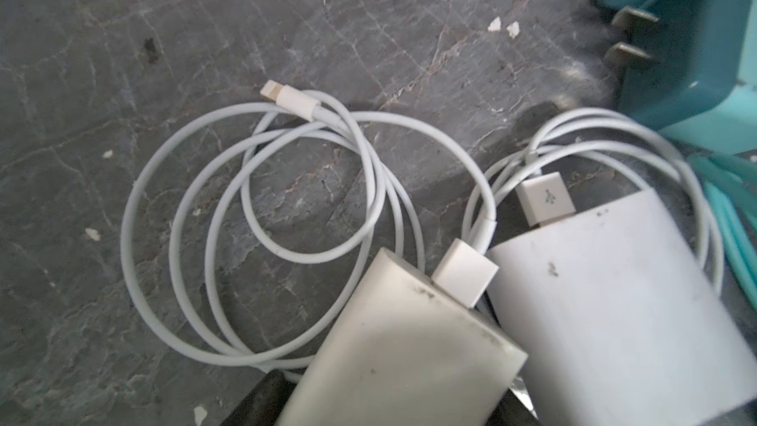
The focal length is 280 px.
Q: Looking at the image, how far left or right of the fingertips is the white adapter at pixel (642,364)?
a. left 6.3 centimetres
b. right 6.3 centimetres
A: b
